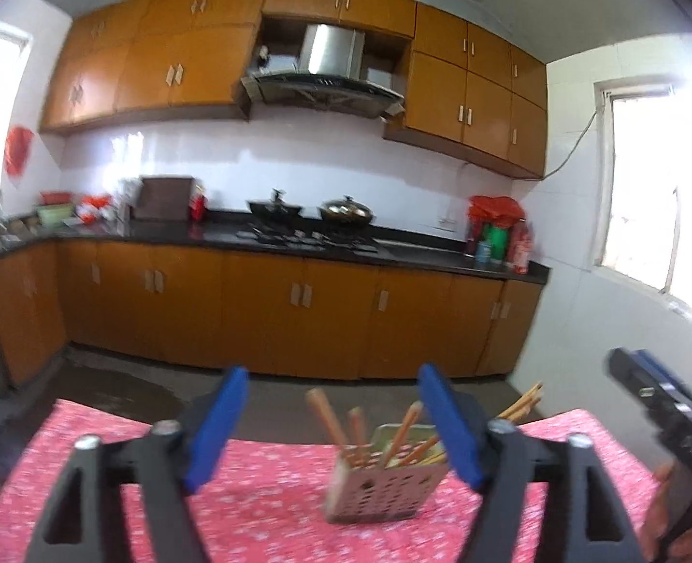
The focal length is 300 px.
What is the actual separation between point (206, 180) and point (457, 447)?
200.9 centimetres

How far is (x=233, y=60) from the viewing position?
120.2cm

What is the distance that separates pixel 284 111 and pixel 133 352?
5.757 ft

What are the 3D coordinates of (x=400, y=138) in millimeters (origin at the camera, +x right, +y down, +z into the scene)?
(359, -923, 1742)

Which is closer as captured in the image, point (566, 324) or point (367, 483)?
point (367, 483)

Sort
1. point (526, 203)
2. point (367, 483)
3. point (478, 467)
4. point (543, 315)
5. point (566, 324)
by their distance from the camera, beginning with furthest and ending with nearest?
1. point (526, 203)
2. point (543, 315)
3. point (566, 324)
4. point (367, 483)
5. point (478, 467)

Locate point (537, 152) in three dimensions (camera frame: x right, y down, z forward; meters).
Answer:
(1.350, -0.921, 1.630)

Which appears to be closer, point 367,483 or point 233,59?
point 367,483

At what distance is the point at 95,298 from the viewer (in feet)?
4.03

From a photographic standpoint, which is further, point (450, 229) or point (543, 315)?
point (450, 229)

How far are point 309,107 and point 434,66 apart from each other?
2.716 ft

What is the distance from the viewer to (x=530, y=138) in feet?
5.24

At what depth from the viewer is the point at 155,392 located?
1.23 meters

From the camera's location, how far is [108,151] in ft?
4.89

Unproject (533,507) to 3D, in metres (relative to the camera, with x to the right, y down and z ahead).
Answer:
(0.318, 0.366, 0.306)

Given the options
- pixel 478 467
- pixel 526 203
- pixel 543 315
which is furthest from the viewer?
pixel 526 203

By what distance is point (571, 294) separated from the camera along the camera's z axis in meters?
1.45

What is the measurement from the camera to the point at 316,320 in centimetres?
148.5

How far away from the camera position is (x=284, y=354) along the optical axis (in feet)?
4.96

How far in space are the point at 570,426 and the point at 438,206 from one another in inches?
68.68

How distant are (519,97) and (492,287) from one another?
1.36m

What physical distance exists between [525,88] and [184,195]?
2454 millimetres

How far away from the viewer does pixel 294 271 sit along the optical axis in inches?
54.84
